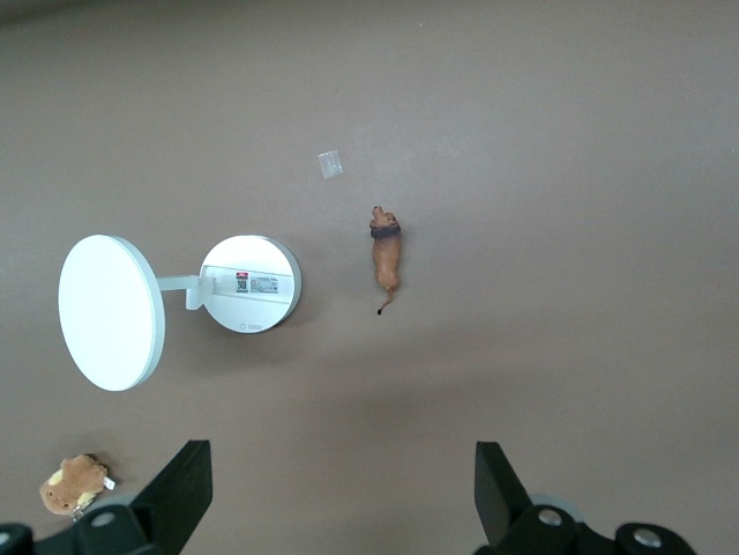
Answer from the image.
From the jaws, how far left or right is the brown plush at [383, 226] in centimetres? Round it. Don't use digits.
two centimetres right
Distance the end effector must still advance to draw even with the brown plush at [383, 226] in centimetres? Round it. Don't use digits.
thirty-two centimetres
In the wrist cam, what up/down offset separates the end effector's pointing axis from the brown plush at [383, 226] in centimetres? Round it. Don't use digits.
nine centimetres up
